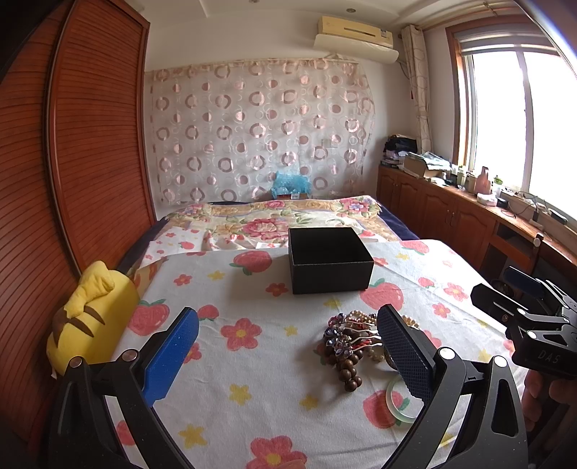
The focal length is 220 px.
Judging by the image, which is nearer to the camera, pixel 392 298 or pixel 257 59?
pixel 392 298

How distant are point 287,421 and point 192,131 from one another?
7.440 feet

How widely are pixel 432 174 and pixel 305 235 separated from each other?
1701 millimetres

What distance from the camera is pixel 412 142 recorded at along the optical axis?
73.12 inches

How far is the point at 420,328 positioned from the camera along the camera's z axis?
267 mm

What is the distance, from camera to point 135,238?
100.6 centimetres

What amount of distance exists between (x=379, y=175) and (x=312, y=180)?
2.514ft

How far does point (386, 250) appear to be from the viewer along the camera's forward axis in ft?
1.524

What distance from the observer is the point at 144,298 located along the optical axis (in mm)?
325

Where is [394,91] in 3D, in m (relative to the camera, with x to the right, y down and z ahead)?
(1.175, -1.696, 1.802)

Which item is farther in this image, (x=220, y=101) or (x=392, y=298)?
(x=220, y=101)

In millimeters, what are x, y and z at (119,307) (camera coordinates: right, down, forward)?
(-454, 169, 454)

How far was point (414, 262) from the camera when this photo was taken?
41.5 cm

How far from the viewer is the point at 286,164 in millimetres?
2127

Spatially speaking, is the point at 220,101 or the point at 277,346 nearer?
the point at 277,346

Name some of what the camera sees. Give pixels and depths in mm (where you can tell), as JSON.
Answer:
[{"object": "floral quilt", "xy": [274, 217], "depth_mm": 1370}, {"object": "box", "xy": [328, 260]}, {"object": "yellow plush toy", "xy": [90, 318]}, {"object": "wooden wardrobe", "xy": [90, 144]}, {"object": "jade bangle", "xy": [397, 404]}, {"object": "jewelry", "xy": [350, 339], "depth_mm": 241}]

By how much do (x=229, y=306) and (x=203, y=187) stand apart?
203.2 centimetres

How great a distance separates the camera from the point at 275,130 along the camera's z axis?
6.347 feet
